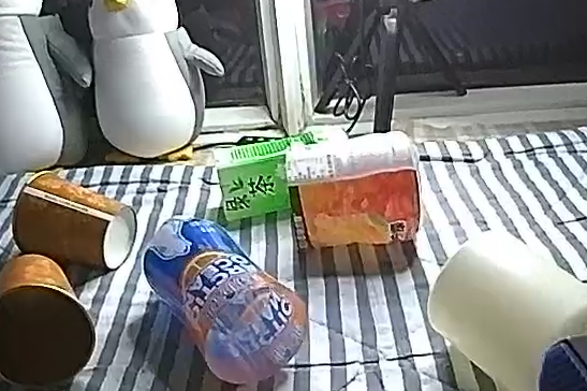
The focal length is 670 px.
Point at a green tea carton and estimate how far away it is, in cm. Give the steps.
Pixel: (255, 182)
Edges: (260, 142), (272, 212)
Size in the image = √((272 - 260)² + (212 - 142)²) = 71 px
True size ≈ 6.3 cm
Distance from the camera = focal length · true size / size in the image = 670 · 6.3 / 71 = 59.5 cm
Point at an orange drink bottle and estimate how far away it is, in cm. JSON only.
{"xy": [229, 305], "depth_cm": 36.8}
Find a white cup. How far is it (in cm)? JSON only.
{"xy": [516, 318], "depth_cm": 32.2}
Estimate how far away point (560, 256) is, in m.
0.469
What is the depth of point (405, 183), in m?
0.483
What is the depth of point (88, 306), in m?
0.482
